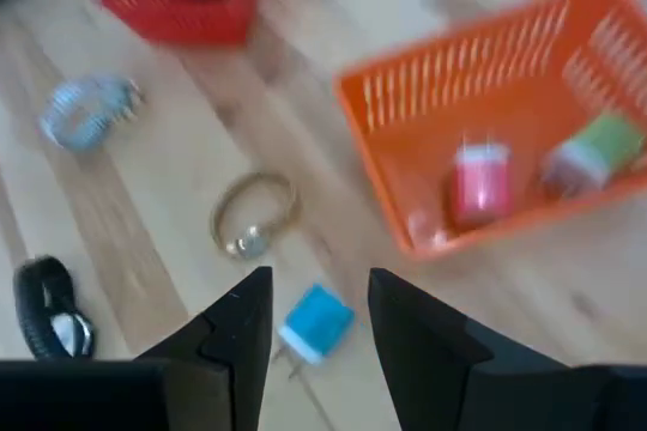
After mirroring the image top-to-bottom, is the black watch seen at x=52, y=308 on the left or right side?
Answer:
left
Suppose the blue charger seen at x=313, y=323 and the black watch seen at x=52, y=308 swapped positions. From the camera's view, which side of the blue charger seen at x=313, y=323 would the black watch seen at x=52, y=308 sit on, right or left?
Answer:
right
